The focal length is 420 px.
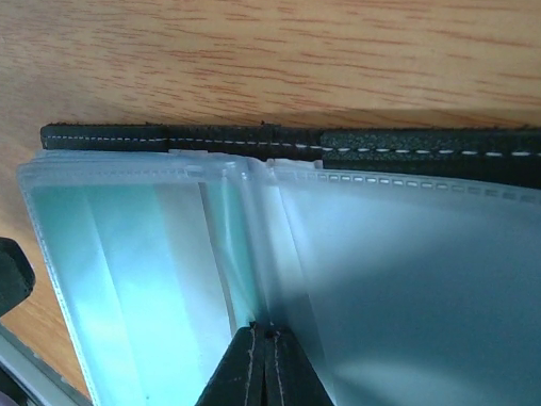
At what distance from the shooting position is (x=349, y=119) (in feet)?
0.23

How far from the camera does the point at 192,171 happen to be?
0.273ft

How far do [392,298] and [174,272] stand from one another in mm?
49

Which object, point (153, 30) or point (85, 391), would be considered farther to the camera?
point (85, 391)

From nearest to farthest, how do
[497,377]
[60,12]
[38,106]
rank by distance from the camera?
[497,377]
[60,12]
[38,106]

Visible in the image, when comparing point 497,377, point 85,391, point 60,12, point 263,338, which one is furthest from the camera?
point 85,391

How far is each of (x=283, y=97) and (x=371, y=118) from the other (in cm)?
1.7

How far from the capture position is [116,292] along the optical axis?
11.2cm

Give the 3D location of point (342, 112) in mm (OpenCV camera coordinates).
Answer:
(12, -15, 70)

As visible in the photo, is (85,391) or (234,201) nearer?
(234,201)

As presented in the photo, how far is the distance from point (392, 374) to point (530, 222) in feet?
0.12

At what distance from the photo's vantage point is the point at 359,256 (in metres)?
0.07

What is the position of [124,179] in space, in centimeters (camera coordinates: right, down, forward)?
(-3.3, -0.5, 9.4)

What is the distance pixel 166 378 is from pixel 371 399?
0.191ft

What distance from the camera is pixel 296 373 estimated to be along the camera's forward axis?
7.0 cm

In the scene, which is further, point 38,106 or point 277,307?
point 38,106

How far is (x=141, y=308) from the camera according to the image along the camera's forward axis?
108mm

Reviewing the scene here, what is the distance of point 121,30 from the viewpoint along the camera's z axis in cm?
9.4

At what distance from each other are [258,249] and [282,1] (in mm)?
44

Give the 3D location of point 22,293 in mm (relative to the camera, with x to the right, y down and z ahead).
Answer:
(-64, 23, 107)

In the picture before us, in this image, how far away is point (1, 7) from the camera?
0.12m

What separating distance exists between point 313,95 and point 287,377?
0.157ft

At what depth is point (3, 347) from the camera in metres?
0.26
